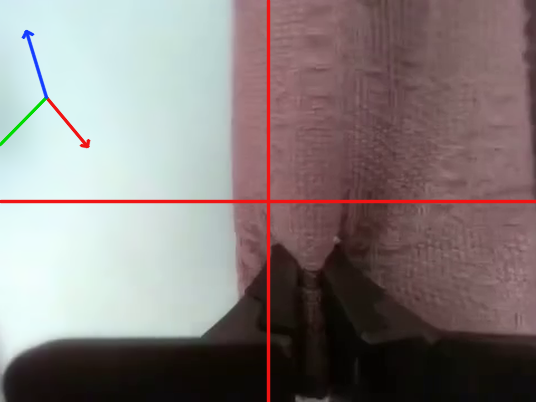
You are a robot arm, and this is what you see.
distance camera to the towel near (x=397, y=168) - 4.8 in
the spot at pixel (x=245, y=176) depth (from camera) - 5.0 in
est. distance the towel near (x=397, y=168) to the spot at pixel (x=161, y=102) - 3.5 in
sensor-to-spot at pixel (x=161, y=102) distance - 5.3 in
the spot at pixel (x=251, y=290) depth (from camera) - 3.0 in
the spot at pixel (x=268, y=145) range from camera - 4.8 in
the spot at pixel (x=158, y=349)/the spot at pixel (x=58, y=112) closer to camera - the spot at pixel (x=158, y=349)
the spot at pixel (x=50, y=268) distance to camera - 6.0 in
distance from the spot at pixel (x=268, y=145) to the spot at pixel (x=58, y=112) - 3.5 in
